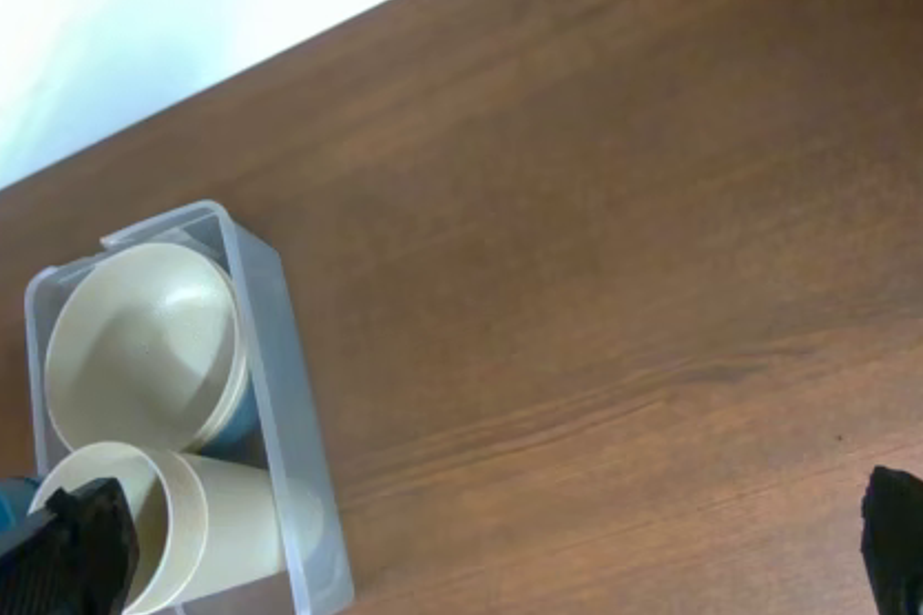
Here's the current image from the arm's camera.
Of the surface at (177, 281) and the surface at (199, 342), the surface at (199, 342) is lower.
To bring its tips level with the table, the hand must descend 429 millimetres.
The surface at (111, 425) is 60 millimetres above the table.
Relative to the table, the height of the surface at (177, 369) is 29 millimetres.
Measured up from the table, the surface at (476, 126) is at 0 millimetres.
